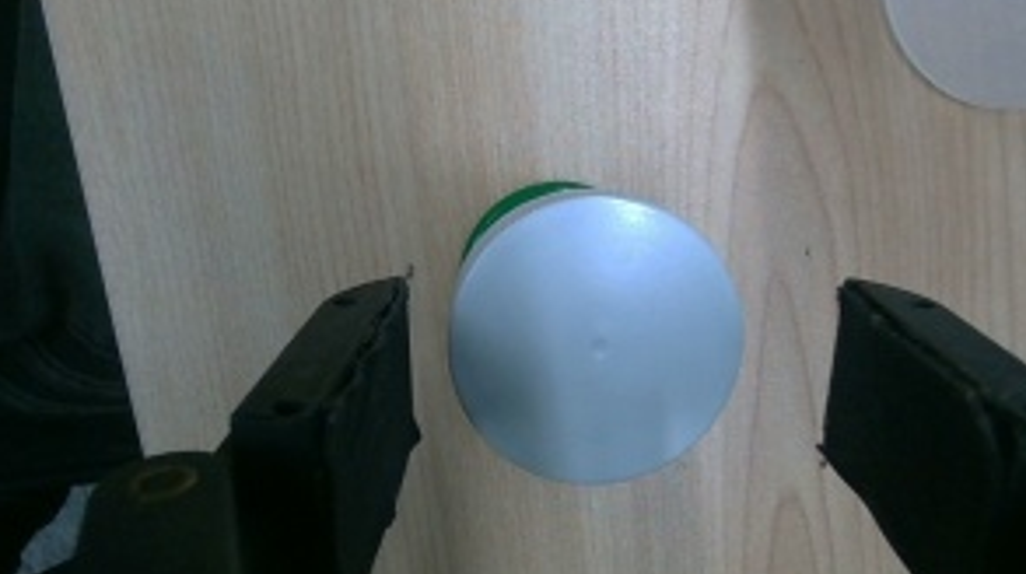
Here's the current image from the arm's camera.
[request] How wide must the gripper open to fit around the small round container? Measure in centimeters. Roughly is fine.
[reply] Maybe 4 cm.
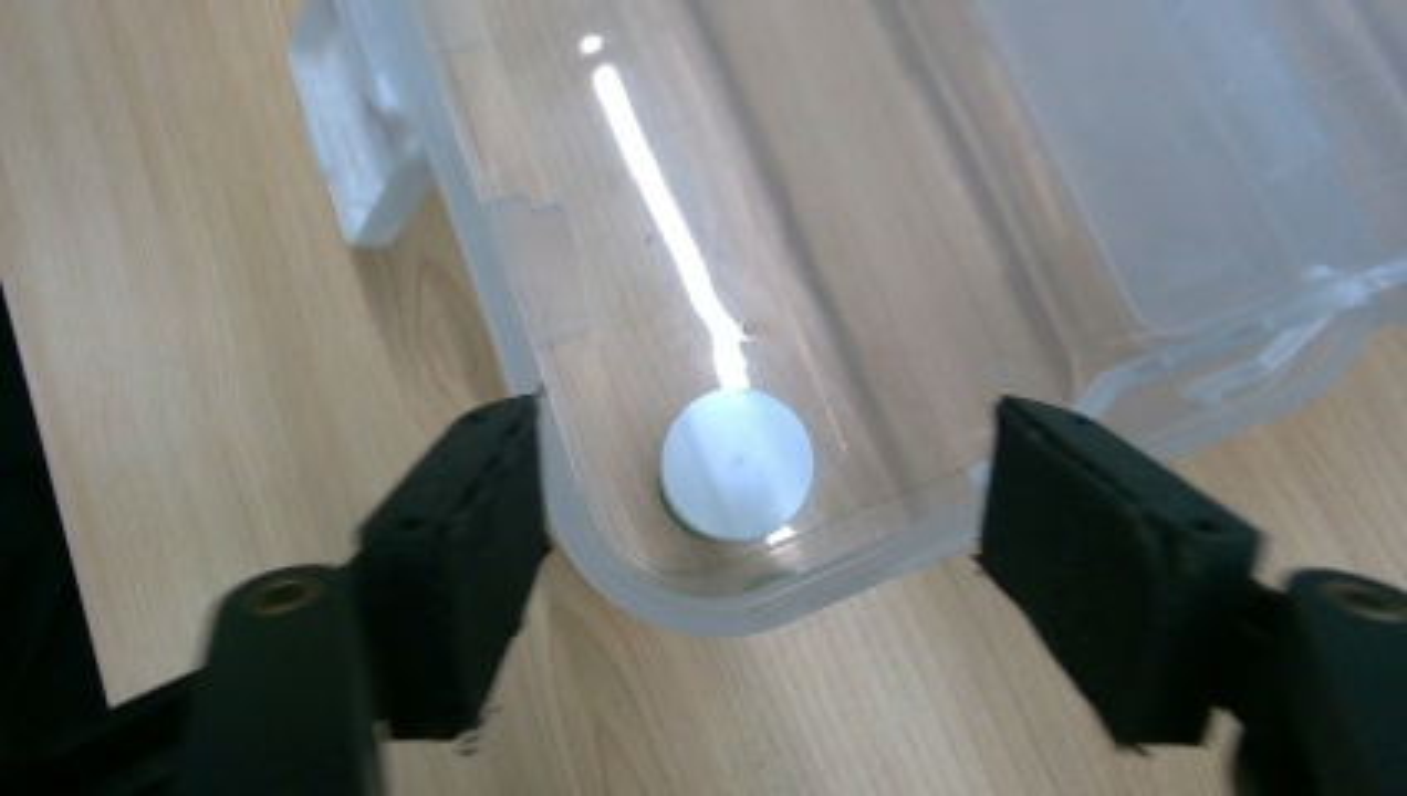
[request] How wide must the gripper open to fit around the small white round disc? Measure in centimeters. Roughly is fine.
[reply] Maybe 4 cm.
